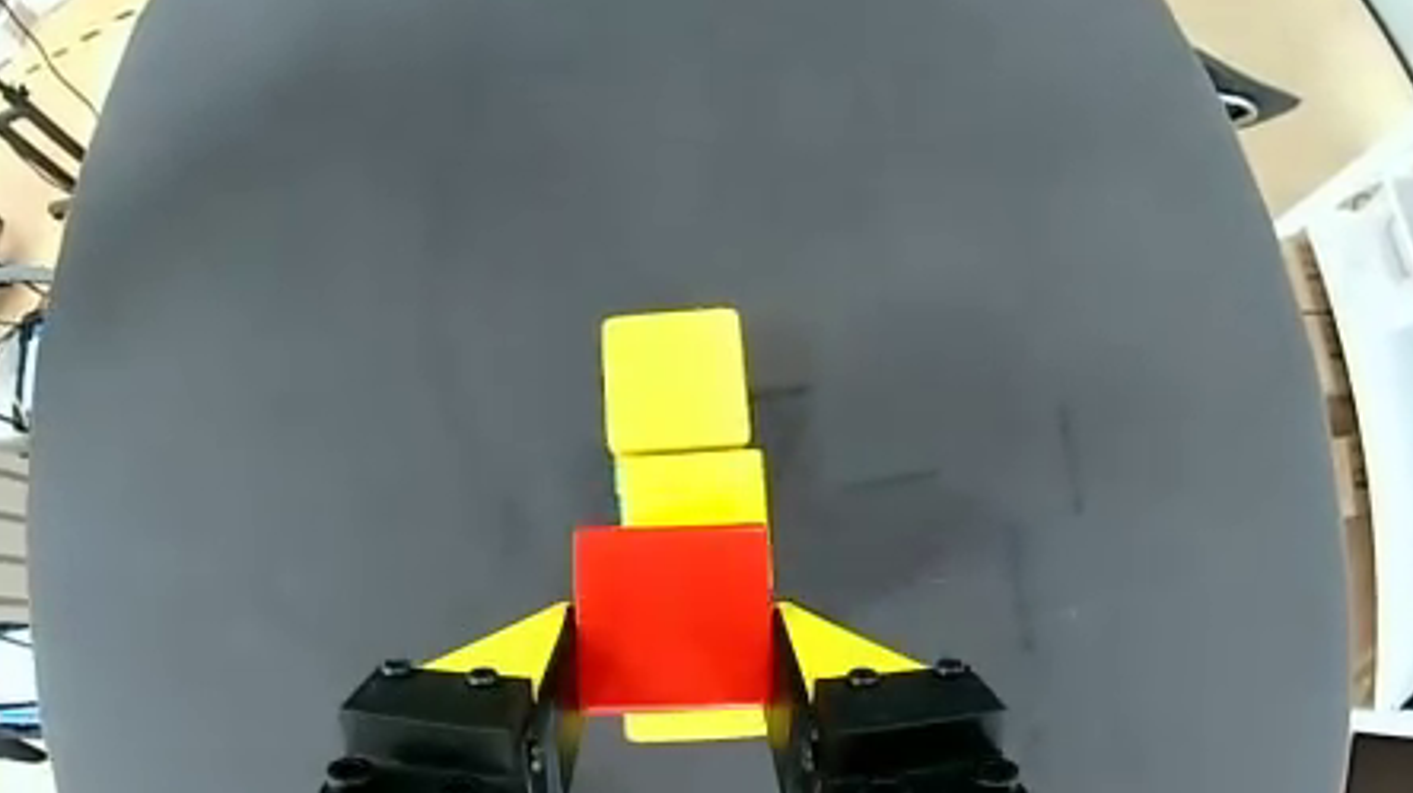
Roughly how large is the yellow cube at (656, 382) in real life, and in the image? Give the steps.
True size ≈ 3.0 cm
Edge pixels: (606, 386), (746, 377)
Size in pixels = √((746 - 606)² + (386 - 377)²) = 140 px
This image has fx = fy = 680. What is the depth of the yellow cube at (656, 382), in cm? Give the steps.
Distance from the camera = focal length · true size / size in pixels = 680 · 3.0 / 140 = 14.6 cm
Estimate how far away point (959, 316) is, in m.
0.242
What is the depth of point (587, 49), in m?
0.277
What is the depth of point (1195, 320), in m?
0.241
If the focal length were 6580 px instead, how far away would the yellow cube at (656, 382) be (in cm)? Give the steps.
Distance from the camera = focal length · true size / size in pixels = 6580 · 3.0 / 140 = 141.0 cm
